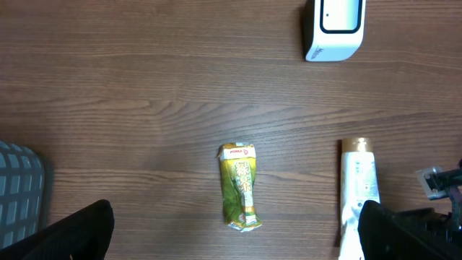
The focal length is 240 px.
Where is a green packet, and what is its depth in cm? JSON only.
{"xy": [238, 159], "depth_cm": 37.0}
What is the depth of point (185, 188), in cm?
40.0
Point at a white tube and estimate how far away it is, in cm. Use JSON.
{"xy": [358, 181], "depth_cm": 38.3}
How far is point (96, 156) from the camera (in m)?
0.40
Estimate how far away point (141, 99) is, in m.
0.42
